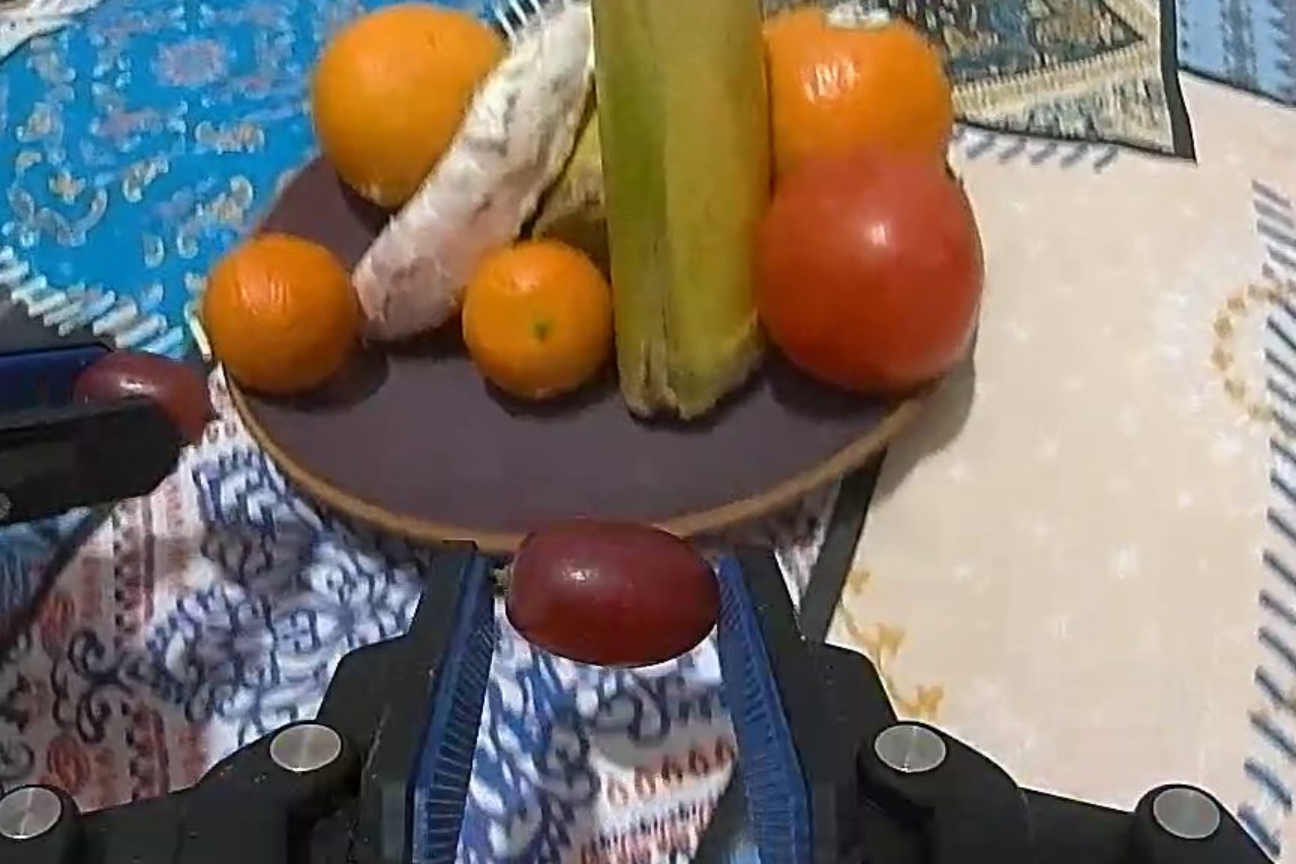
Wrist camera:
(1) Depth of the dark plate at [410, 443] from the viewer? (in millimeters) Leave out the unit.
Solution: 209
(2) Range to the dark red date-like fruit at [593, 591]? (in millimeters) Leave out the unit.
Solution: 113
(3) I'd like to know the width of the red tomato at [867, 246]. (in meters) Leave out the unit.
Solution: 0.046
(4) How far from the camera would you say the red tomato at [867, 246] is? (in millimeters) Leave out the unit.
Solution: 171
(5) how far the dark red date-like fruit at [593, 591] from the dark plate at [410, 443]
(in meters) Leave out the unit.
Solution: 0.105
